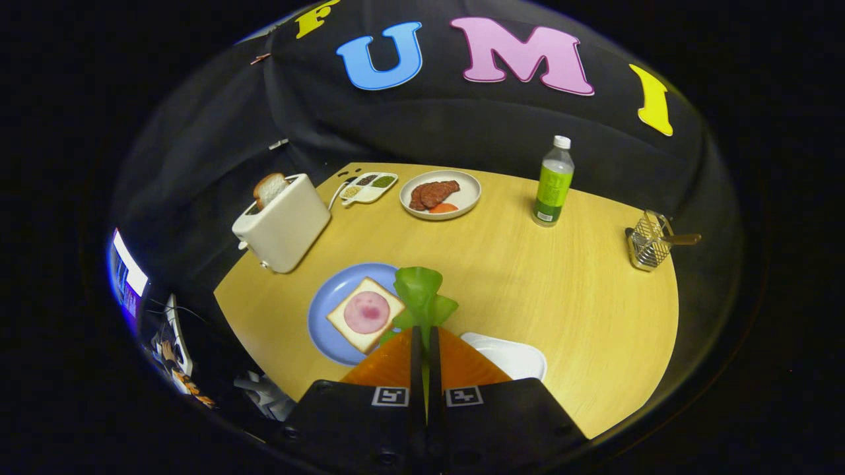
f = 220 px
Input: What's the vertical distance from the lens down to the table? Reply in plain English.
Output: The camera is 318 mm above the table.
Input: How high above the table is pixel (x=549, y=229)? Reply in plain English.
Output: Pixel (x=549, y=229) is 0 mm above the table.
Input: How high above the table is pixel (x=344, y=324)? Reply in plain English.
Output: Relative to the table, the height of pixel (x=344, y=324) is 30 mm.
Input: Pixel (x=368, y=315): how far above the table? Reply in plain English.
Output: Measured up from the table, pixel (x=368, y=315) is at 30 mm.
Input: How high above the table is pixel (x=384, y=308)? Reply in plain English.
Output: Pixel (x=384, y=308) is 29 mm above the table.
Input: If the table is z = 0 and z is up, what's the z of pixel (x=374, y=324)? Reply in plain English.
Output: Pixel (x=374, y=324) is 29 mm above the table.
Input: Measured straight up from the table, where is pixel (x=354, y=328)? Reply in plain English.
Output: Measured up from the table, pixel (x=354, y=328) is at 31 mm.
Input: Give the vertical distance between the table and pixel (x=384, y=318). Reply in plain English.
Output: Relative to the table, the height of pixel (x=384, y=318) is 28 mm.
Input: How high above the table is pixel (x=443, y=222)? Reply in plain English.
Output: Pixel (x=443, y=222) is 0 mm above the table.
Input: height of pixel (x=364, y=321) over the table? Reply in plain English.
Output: Pixel (x=364, y=321) is 30 mm above the table.
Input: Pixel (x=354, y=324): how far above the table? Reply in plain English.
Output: Relative to the table, the height of pixel (x=354, y=324) is 31 mm.
